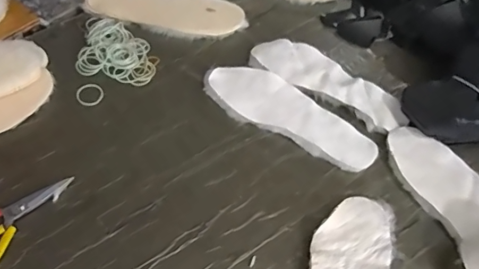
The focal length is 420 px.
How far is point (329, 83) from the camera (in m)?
0.679
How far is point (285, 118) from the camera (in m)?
0.643
